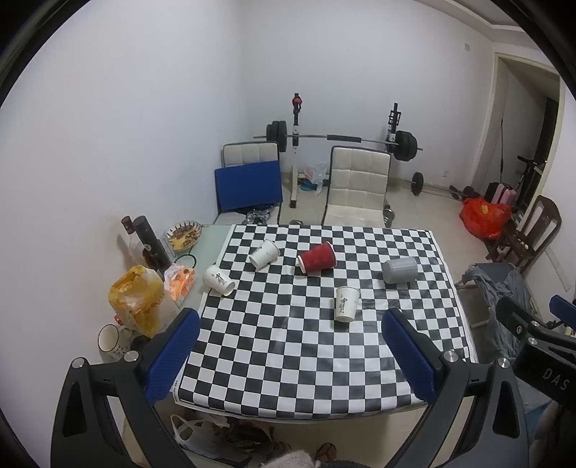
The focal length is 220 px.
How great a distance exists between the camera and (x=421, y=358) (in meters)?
0.075

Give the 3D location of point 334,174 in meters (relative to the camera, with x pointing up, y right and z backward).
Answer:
(0.474, 0.306, -1.414)

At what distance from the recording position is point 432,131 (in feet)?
6.680

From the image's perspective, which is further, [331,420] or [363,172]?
[363,172]

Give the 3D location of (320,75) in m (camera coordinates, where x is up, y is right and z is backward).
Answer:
(1.735, 0.320, -1.760)

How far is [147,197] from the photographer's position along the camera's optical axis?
2.388 feet

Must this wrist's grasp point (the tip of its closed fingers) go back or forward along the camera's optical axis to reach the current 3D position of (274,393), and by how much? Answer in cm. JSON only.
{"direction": "forward", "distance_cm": 34.0}

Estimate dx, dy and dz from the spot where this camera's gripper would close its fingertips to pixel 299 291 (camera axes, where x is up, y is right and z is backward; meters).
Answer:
(-0.114, 0.032, -0.571)

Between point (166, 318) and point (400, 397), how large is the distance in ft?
2.313

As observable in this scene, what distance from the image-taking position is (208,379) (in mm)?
490

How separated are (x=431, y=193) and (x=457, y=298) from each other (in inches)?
98.48

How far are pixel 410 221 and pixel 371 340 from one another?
1943mm

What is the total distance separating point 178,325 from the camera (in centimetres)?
9.7

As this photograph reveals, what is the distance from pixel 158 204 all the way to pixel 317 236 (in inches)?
26.90

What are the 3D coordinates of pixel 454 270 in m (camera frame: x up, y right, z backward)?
(-0.235, 1.523, -1.612)

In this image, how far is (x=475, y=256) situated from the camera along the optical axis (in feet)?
5.593

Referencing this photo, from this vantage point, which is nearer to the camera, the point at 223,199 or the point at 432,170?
the point at 223,199

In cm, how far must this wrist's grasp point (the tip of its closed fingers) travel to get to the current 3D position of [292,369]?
48.8

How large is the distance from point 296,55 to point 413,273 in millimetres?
2247

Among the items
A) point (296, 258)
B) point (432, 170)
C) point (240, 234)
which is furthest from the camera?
point (432, 170)

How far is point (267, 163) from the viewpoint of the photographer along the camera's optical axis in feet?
4.693

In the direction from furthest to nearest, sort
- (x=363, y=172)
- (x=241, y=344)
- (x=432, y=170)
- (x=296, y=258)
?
(x=432, y=170)
(x=363, y=172)
(x=296, y=258)
(x=241, y=344)

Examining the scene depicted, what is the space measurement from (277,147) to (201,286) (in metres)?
1.107

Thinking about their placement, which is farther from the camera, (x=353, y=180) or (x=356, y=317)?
(x=353, y=180)

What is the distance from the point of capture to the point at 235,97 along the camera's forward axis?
154.9 cm

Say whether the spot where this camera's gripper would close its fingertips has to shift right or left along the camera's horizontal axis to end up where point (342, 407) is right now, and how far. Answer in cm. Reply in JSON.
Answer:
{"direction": "right", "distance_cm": 13.4}

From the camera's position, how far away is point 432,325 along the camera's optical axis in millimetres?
571
